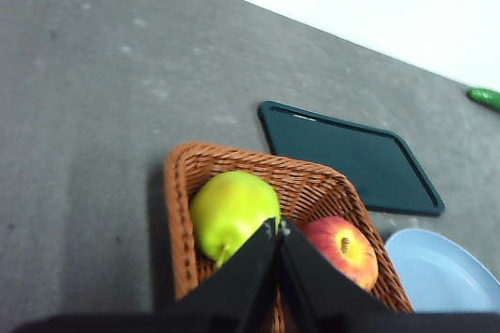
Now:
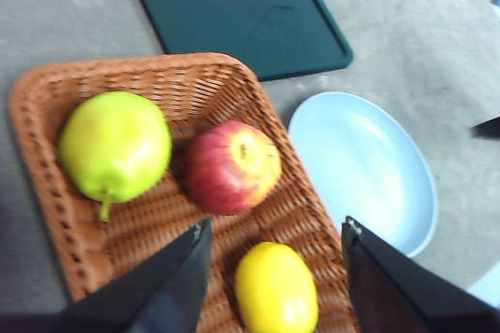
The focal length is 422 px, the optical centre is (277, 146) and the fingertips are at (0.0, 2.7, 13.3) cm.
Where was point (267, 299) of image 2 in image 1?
out of view
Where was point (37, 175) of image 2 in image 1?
[175, 218]
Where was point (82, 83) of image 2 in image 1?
[218, 163]
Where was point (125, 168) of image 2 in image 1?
[243, 228]
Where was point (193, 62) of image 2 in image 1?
[305, 167]
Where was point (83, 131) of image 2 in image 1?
[217, 190]
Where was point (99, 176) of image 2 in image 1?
[221, 230]
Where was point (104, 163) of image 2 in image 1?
[227, 219]
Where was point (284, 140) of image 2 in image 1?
[381, 251]
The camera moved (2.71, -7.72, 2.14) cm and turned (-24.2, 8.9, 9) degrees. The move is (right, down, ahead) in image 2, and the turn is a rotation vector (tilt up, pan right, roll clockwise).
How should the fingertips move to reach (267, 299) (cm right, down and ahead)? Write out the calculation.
Same point in image 1: out of view, so can't triangulate
Estimated depth ≈ 29.6 cm
Right of the camera = (x − centre x) × depth ÷ focal length = (267 − 277) × 29.6 ÷ 422 = -0.7 cm
Down from the camera = (y − centre y) × depth ÷ focal length = (299 − 146) × 29.6 ÷ 422 = 10.7 cm
Offset = (right, down, depth) − fingertips = (-0.7, 10.7, 29.6) − (0.0, 2.7, 13.3) = (-0.7, 8.0, 16.3) cm
Between the fingers? no
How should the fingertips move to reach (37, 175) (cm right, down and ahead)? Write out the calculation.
Same point in image 1: (175, 218)
Lens distortion: small
Corrected for the turn = (175, 218) rotated by (24.2, -8.9, -9) degrees = (99, 58)
Disparity in y = 58 − 175 = -117 px
Pixels from centre = 58 − 146 = -88 px
Depth = (focal length × move down − pixels from centre × move ahead) ÷ disparity = (422 × (-7.72) − (-88) × 2.14) ÷ (-117) = (-3257.84 − (-188.32)) ÷ (-117) = -3069.52 ÷ (-117) = 26.2 cm
Right of the camera = (x − centre x) × depth ÷ focal length = (37 − 277) × 26.2 ÷ 422 = -14.9 cm
Down from the camera = (y − centre y) × depth ÷ focal length = (175 − 146) × 26.2 ÷ 422 = 1.8 cm
Offset = (right, down, depth) − fingertips = (-14.9, 1.8, 26.2) − (0.0, 2.7, 13.3) = (-14.9, -0.9, 12.9) cm
Between the fingers? no
